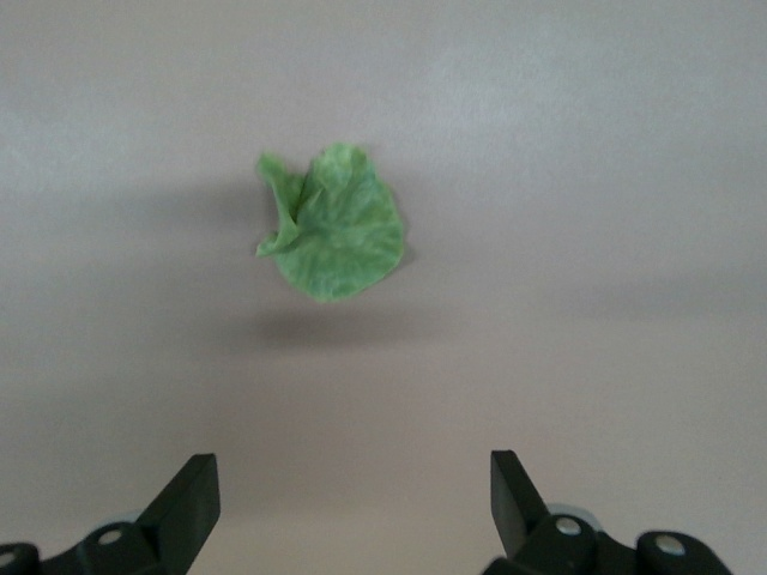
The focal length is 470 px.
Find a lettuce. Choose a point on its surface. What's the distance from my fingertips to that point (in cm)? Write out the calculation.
Where the fingertips would meet: pixel (355, 458), depth ≈ 16.4 cm
Lettuce: pixel (336, 224), depth ≈ 34.0 cm
Forward = object depth - fingertip depth = 34.0 - 16.4 = 17.6 cm
Right of the fingertips ≈ -2.6 cm
Down from the fingertips ≈ -10.7 cm
Straight-line distance = sqrt(forward^2 + right^2 + down^2) = sqrt(17.6^2 + (-2.6)^2 + (-10.7)^2) = 20.8 cm
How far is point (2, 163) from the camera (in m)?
0.335
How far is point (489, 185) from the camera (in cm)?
33.4
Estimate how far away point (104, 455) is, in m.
0.401
